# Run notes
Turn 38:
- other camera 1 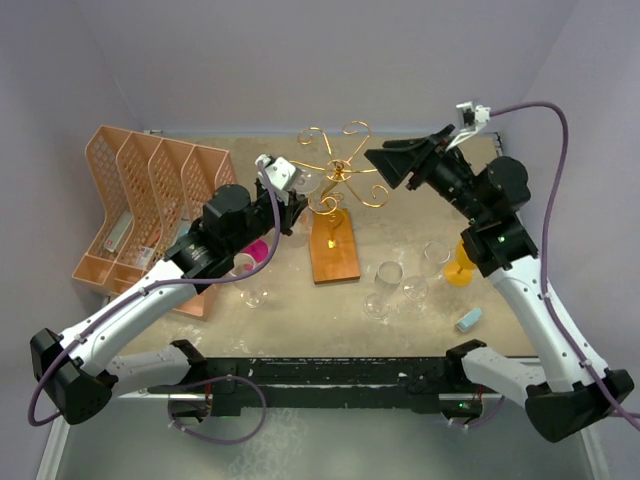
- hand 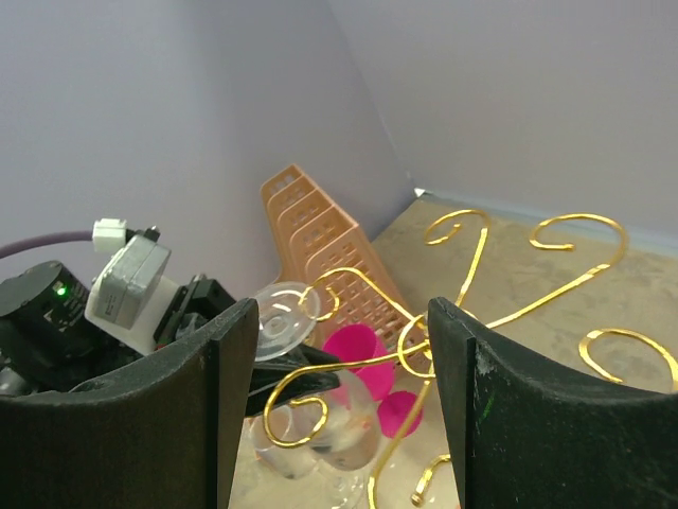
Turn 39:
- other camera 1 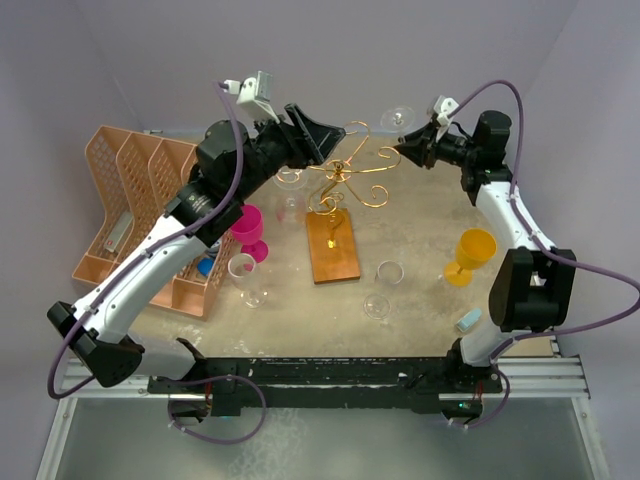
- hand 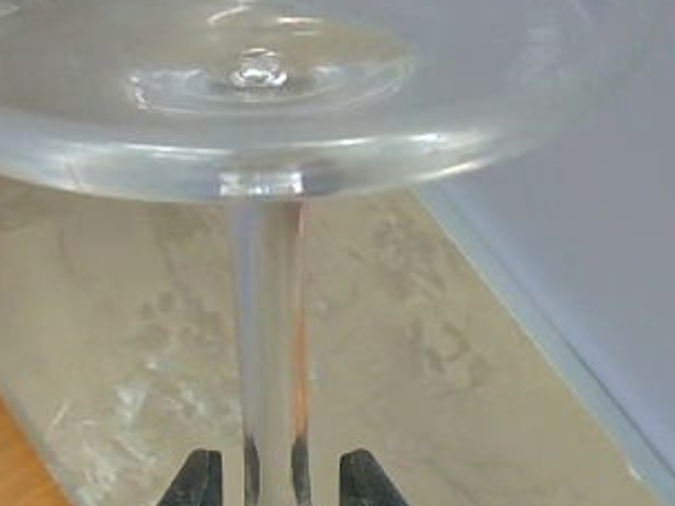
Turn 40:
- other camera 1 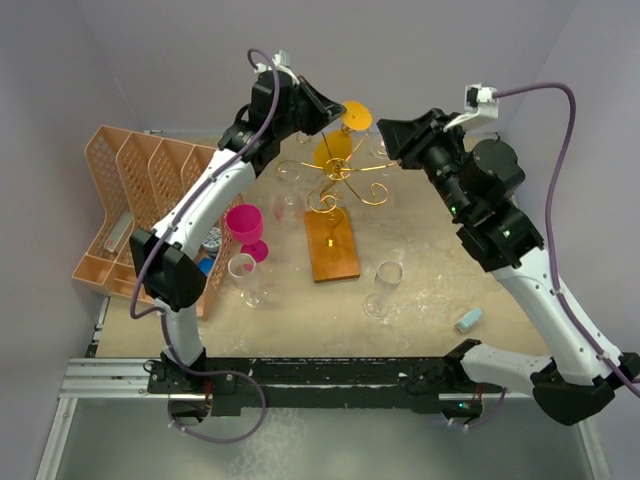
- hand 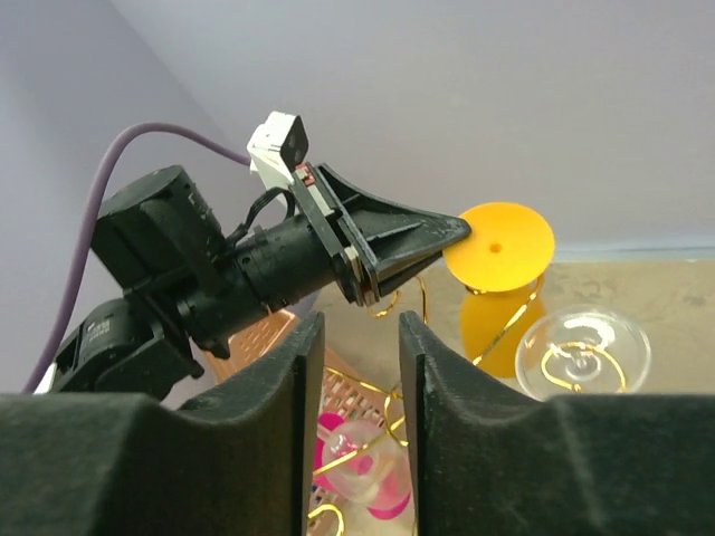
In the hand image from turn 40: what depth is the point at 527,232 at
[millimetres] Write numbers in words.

three hundred eleven millimetres

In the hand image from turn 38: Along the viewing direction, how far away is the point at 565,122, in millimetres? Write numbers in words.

six hundred seven millimetres

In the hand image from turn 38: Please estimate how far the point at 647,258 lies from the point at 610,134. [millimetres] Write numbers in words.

one hundred ninety-one millimetres

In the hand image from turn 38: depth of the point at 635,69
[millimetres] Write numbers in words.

four hundred eighty-eight millimetres

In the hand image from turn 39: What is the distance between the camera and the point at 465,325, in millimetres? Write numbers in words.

five hundred forty-two millimetres

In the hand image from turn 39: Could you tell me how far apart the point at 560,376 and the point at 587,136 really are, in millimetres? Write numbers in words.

one hundred forty-one millimetres

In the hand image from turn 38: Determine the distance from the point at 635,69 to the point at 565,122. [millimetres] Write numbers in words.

one hundred twenty-three millimetres

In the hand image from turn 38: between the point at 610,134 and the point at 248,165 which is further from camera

the point at 248,165

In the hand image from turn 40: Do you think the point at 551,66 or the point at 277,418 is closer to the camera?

the point at 277,418

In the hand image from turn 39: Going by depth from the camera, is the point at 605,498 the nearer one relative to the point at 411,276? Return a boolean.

true

